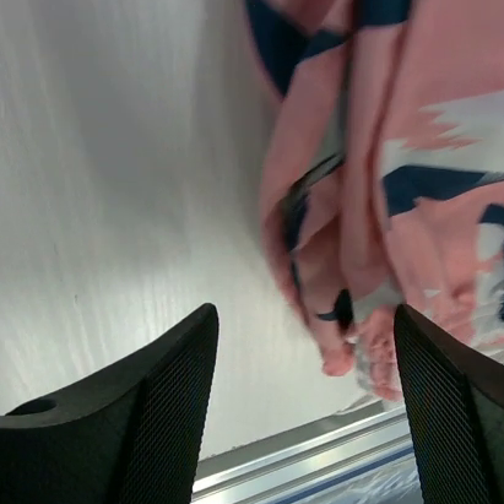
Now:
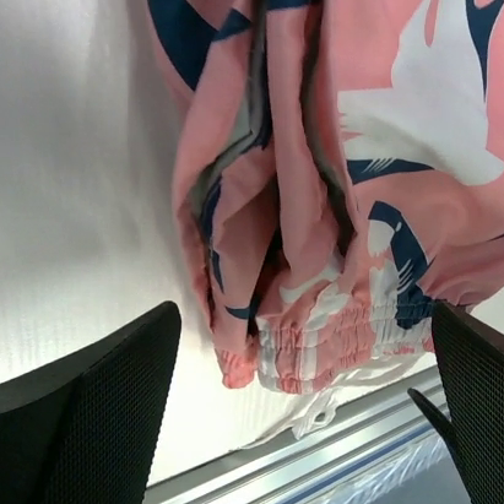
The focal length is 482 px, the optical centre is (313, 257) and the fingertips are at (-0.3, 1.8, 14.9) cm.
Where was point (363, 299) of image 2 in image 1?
[468, 301]
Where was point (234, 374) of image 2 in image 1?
[334, 364]
